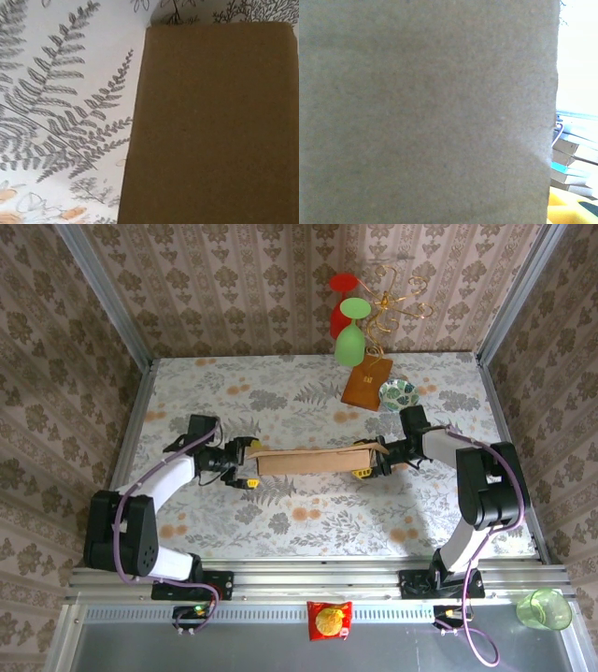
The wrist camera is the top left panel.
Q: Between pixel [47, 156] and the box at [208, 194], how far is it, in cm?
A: About 10.8 centimeters.
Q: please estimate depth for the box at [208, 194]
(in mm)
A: About 92 millimeters.
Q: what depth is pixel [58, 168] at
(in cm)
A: About 19.3 centimeters.
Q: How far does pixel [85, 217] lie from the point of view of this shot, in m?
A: About 0.273 meters.
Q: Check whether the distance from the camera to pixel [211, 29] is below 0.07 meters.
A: No.
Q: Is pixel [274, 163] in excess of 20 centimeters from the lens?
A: No.
